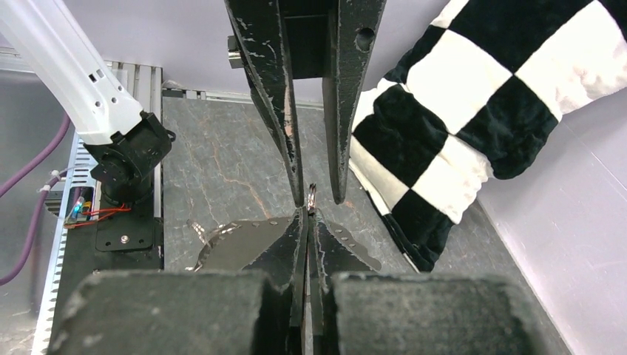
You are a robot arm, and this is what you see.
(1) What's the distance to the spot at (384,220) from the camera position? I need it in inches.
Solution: 24.7 inches
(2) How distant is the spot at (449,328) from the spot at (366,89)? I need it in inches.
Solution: 34.7 inches
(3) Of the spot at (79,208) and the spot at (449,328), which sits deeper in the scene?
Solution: The spot at (79,208)
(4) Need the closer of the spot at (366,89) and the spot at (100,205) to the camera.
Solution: The spot at (100,205)
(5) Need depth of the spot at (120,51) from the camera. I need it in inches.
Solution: 24.6 inches
